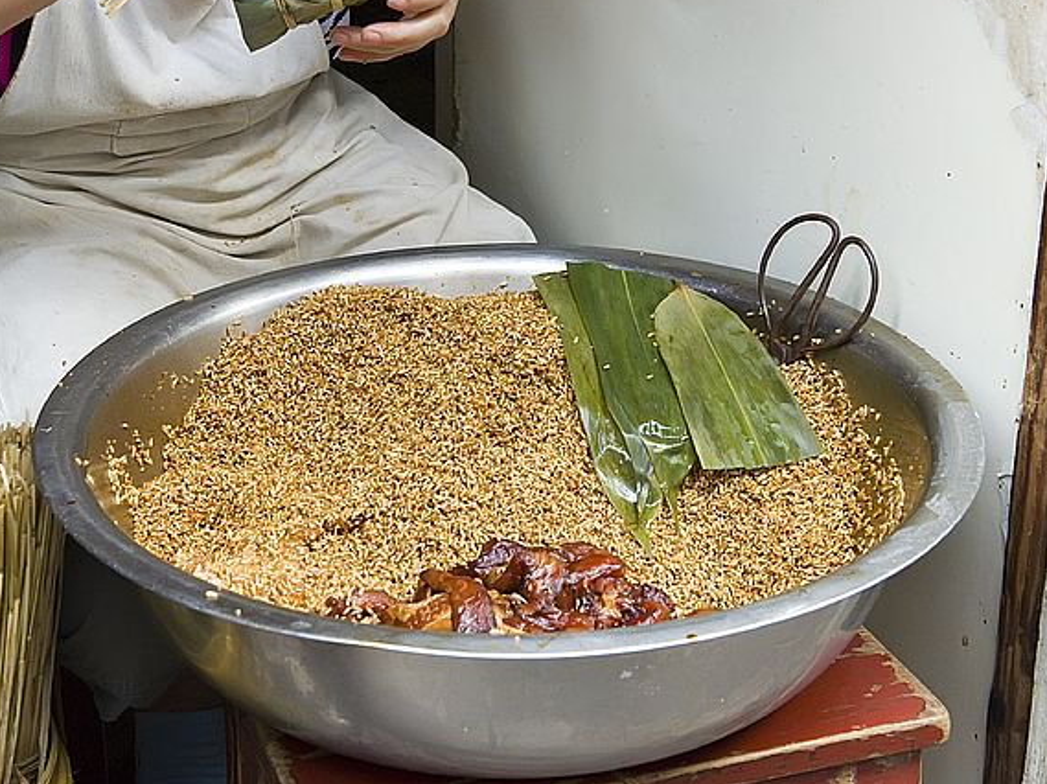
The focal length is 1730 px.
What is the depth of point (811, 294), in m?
1.749
